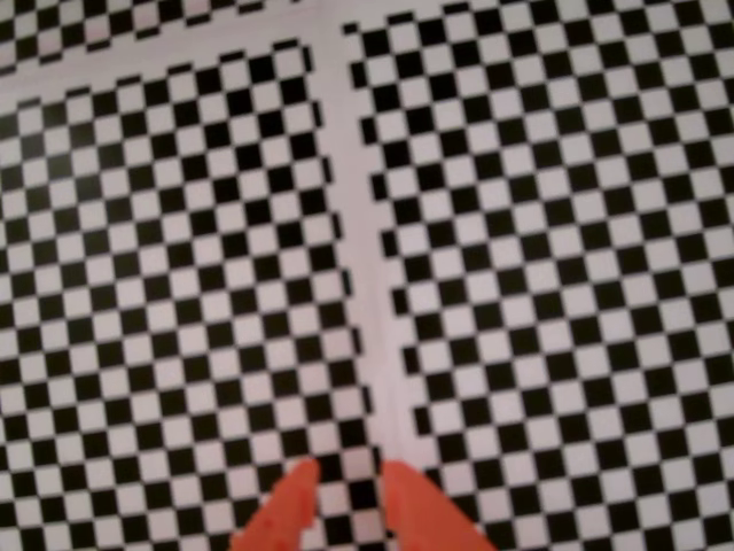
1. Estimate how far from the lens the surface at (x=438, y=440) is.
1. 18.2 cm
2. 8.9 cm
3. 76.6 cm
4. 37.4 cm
2
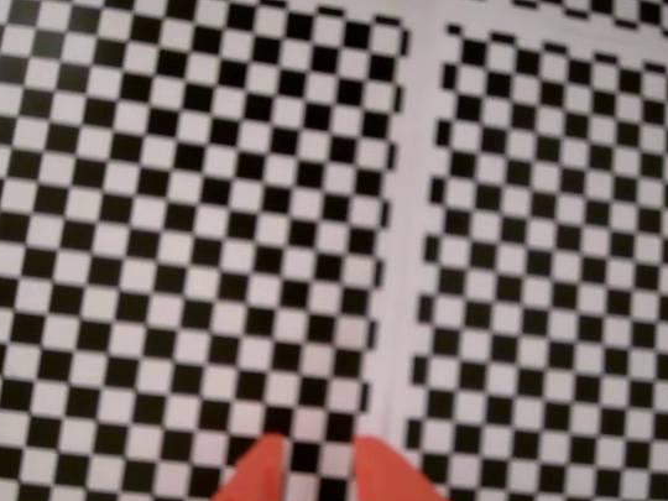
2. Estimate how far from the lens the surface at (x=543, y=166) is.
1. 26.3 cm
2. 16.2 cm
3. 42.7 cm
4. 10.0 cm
4
